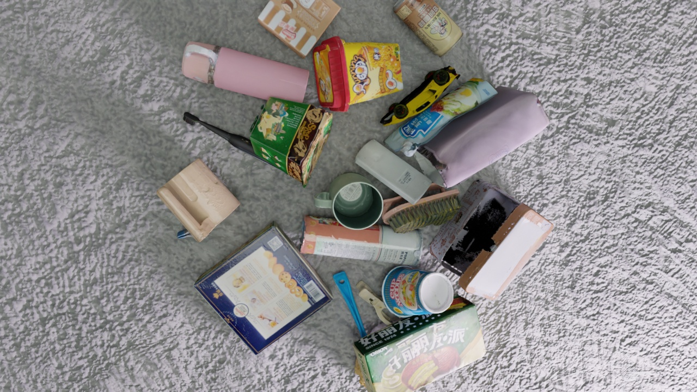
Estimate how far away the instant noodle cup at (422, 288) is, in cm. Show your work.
Endpoints: (381, 291), (453, 291)
Real size: about 13.0 cm
Size in pixels = 453 - 381 = 72 px
Focal length: about 500 px
Depth = focal length * real size / size in pixels = 500 * 13.0 / 72 = 90.3 cm
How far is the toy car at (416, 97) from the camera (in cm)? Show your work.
Endpoints: (385, 125), (452, 67)
Real size: about 15.4 cm
Size in pixels = sqrt((452 - 385)^2 + (125 - 67)^2) = 89 px
Depth = focal length * real size / size in pixels = 500 * 15.4 / 89 = 86.5 cm
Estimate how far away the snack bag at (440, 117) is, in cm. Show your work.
Endpoints: (393, 150), (488, 82)
Real size: about 19.9 cm
Size in pixels = sqrt((488 - 393)^2 + (150 - 82)^2) = 117 px
Depth = focal length * real size / size in pixels = 500 * 19.9 / 117 = 85.0 cm
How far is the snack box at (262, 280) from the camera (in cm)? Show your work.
Endpoints: (223, 319), (304, 258)
Real size: about 18.6 cm
Size in pixels = sqrt((304 - 223)^2 + (319 - 258)^2) = 101 px
Depth = focal length * real size / size in pixels = 500 * 18.6 / 101 = 92.1 cm
